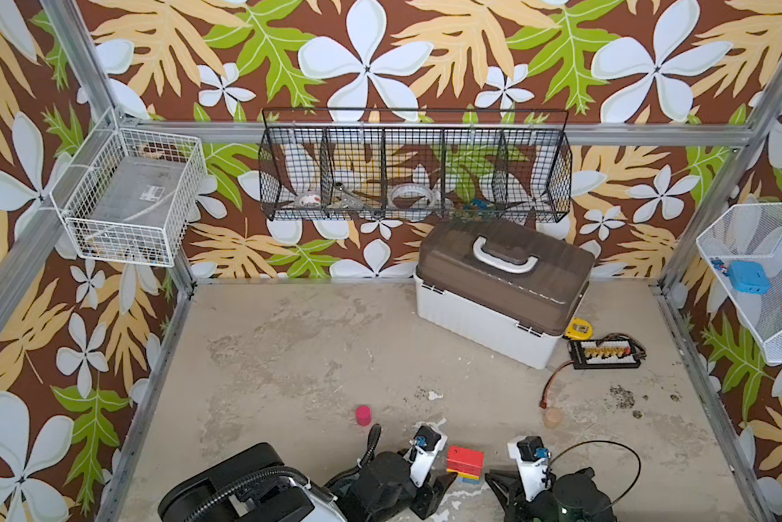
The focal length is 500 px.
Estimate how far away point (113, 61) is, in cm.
86.2
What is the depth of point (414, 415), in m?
1.004
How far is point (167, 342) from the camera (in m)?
1.174
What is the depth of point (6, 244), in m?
0.694
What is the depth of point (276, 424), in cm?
99.0
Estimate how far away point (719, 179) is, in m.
1.033
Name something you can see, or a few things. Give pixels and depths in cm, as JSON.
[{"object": "blue object in basket", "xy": [749, 276], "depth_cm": 87.2}, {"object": "red black power cable", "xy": [542, 404], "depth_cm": 101.2}, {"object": "yellow tape measure", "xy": [579, 329], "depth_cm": 111.2}, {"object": "black wire basket", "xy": [327, 164], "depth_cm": 98.5}, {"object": "white toolbox brown lid", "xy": [508, 289], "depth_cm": 96.4}]
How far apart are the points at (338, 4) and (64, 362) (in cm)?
72.3
